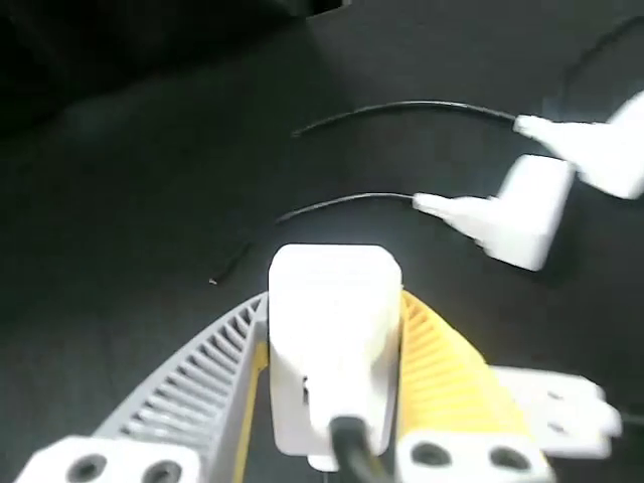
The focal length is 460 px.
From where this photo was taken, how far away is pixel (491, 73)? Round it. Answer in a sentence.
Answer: Pixel (491, 73) sits about 25 centimetres away.
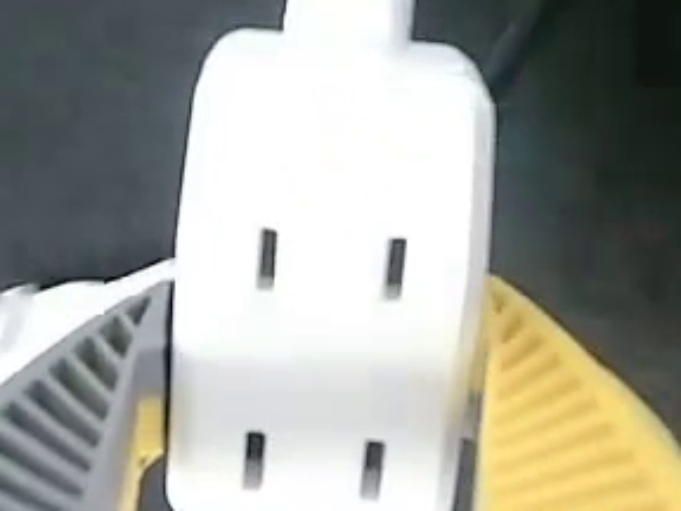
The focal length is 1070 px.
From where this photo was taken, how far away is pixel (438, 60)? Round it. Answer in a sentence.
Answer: Pixel (438, 60) sits about 11 centimetres away.
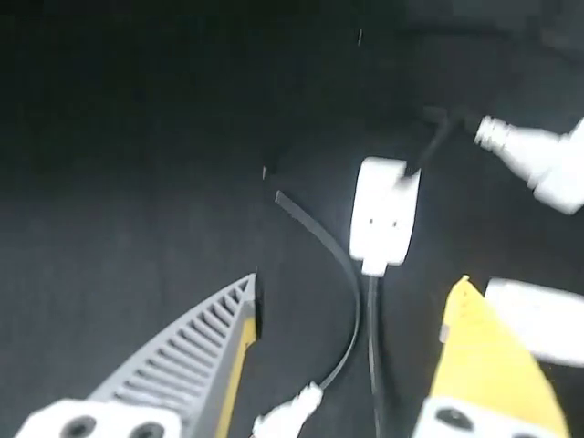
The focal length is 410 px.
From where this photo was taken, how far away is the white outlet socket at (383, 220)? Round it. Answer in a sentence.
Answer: The white outlet socket at (383, 220) sits about 21 centimetres away.
